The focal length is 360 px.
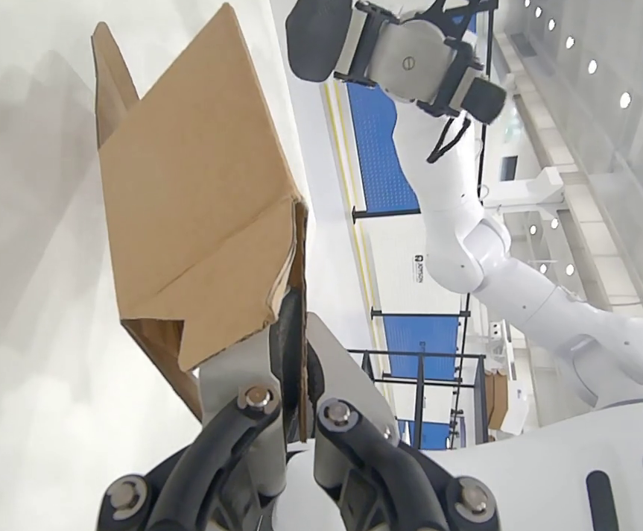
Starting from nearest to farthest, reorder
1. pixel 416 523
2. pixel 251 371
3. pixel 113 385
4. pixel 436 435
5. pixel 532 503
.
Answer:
pixel 416 523, pixel 251 371, pixel 113 385, pixel 532 503, pixel 436 435

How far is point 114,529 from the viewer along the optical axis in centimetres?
5.7

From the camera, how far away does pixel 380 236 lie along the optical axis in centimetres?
375.0

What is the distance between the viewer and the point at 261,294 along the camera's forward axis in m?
0.10

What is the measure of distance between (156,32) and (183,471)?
1.183ft

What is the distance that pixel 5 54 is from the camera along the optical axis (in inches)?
7.49

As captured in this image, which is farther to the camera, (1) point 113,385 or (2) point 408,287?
(2) point 408,287

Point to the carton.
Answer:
[188, 217]

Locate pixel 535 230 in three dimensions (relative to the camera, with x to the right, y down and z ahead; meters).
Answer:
(3.296, -0.540, 5.720)

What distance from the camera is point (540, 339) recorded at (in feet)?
1.84

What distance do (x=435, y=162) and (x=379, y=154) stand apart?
2.90m

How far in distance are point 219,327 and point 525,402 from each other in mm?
2218

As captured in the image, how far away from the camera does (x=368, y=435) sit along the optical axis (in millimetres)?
78

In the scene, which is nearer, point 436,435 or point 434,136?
point 434,136

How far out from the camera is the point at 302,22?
24.8cm

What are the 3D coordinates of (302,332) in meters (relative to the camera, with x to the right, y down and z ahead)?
(-0.006, 0.021, 0.111)

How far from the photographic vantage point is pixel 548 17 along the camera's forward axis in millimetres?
5917

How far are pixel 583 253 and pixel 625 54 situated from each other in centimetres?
244.8
